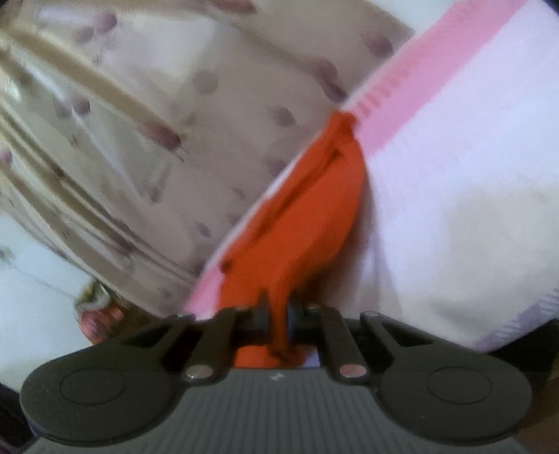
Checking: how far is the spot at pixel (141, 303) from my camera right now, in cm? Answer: Estimated at 116.0 cm.
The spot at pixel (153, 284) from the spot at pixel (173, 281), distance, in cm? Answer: Looks like 20.8 cm.
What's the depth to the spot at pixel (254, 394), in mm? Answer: I'd say 48 mm.
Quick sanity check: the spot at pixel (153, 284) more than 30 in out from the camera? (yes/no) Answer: Yes
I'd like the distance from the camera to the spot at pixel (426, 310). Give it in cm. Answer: Estimated at 12.9 cm.
